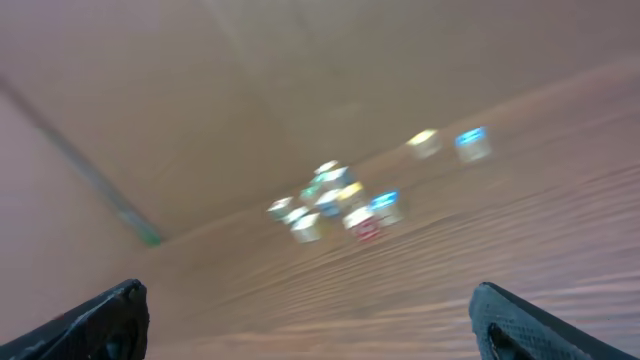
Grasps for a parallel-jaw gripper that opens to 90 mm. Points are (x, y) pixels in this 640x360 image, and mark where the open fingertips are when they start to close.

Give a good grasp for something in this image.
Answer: [[454, 152], [503, 149]]

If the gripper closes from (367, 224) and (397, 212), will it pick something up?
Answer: No

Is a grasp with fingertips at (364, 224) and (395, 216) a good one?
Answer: No

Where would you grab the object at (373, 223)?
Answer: [[354, 239], [406, 202]]

